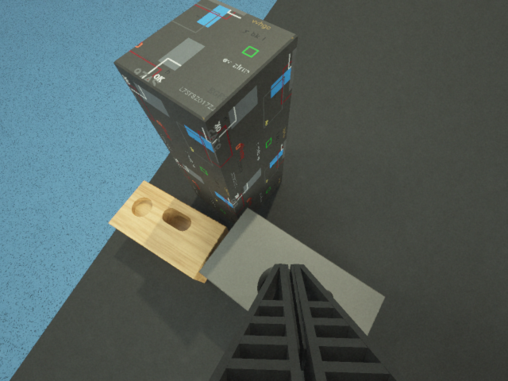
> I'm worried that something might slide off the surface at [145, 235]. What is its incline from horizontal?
0°.
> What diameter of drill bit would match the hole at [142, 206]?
0.016m.
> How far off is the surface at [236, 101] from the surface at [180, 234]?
0.117m.
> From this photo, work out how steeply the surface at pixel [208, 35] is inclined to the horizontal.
0°.
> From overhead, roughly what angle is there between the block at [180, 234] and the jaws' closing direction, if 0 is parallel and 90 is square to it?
29°.
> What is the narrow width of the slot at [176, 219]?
0.012m.
